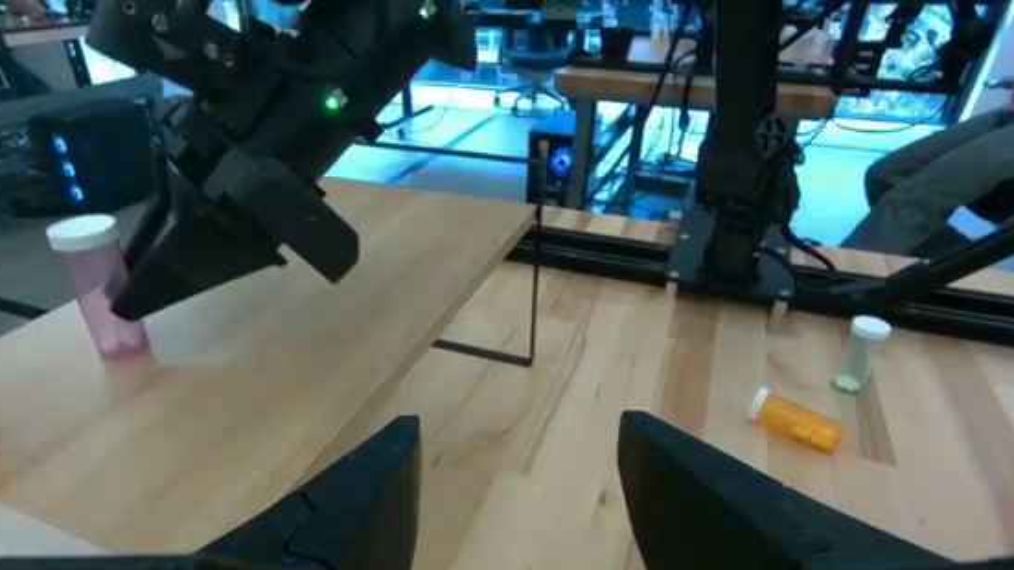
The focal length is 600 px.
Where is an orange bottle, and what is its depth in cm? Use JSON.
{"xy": [779, 414], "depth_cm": 45.1}
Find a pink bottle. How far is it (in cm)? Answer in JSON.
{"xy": [83, 238], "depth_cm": 25.0}
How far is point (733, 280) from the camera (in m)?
0.617
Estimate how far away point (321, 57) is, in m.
0.254
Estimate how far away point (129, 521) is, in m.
0.199
